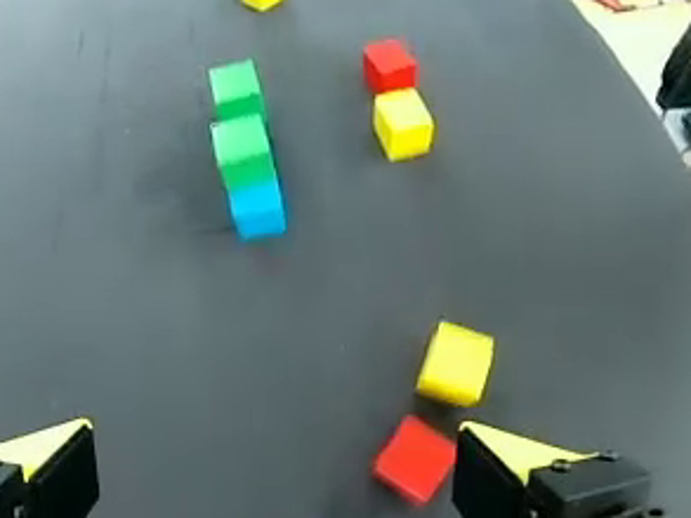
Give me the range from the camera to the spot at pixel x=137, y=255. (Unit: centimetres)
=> About 30.8 centimetres.
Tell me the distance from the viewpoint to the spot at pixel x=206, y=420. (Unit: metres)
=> It's about 0.263 metres away.
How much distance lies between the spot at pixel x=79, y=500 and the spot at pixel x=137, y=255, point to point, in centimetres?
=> Looks like 24.4 centimetres.
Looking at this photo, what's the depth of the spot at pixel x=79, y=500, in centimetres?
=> It's about 8.5 centimetres away.
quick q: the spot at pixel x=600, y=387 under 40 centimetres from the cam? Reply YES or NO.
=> YES.
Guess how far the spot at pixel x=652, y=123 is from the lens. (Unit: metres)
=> It's about 0.358 metres away.
